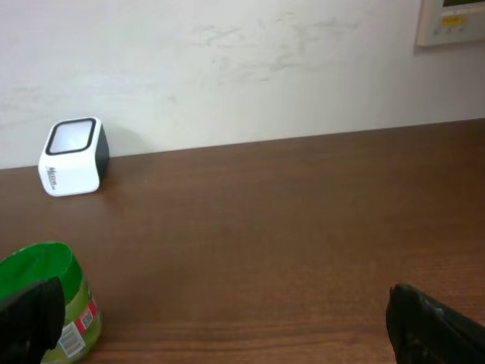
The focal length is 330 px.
The lateral offset of the small barcode label at pixel [72, 343] from the gripper fingertips is 113 millimetres to the left.
In gripper coordinates, the vertical delta from the gripper's pointing axis to the small barcode label at pixel [72, 343] is 150 millimetres down.
From the fingertips, the distance to the small round green-lidded jar at pixel [44, 261] comes to 213 millimetres.
Moving straight along its axis, the tool tip reaches the level of the small barcode label at pixel [72, 343] after 106 millimetres.
